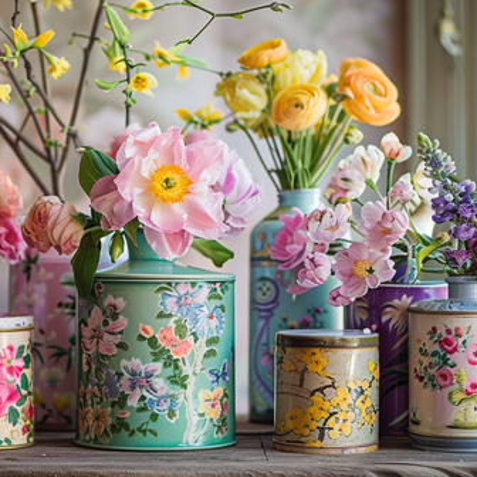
The breadth of the mint green vase at column 155, row 358 is about 14 centimetres.
The actual length of the blue ceramic vase at column 278, row 303 is close to 24 centimetres.
Of the pastel flower arrangement at column 151, row 202 and the blue ceramic vase at column 278, row 303, the more remote from the camera is the blue ceramic vase.
The longest visible dimension of the purple metal container at column 392, row 344 is 14 centimetres.
